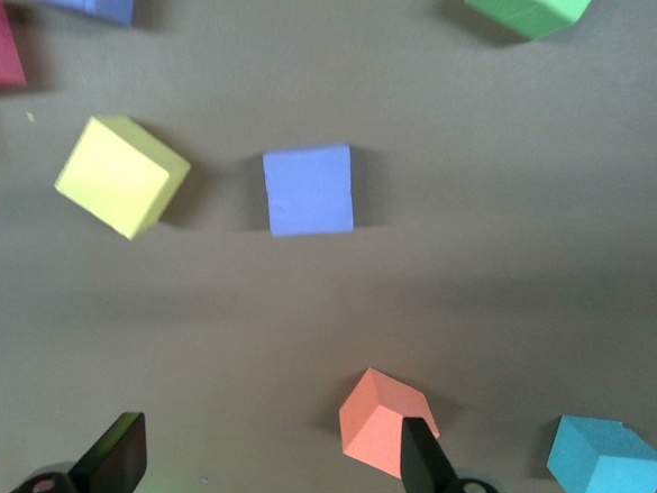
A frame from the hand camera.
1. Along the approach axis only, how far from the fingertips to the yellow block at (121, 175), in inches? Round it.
To be level with the yellow block at (121, 175), the gripper must still advance 6 in.
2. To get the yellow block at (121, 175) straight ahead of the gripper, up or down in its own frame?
For pointing at the yellow block at (121, 175), the required vertical shift in gripper coordinates is up.
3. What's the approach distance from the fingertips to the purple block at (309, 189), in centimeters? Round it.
Along the tool axis, the purple block at (309, 189) sits beyond the tool tip by 15 cm.
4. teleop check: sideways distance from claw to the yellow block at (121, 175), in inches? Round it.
The lateral offset of the yellow block at (121, 175) from the gripper fingertips is 5 in left.
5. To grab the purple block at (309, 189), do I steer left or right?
Relative to my fingers, the purple block at (309, 189) is on my right.
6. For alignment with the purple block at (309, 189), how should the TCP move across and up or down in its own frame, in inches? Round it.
In the gripper's frame, pointing the fingers straight at the purple block at (309, 189) calls for a shift of 1 in right and 4 in up.
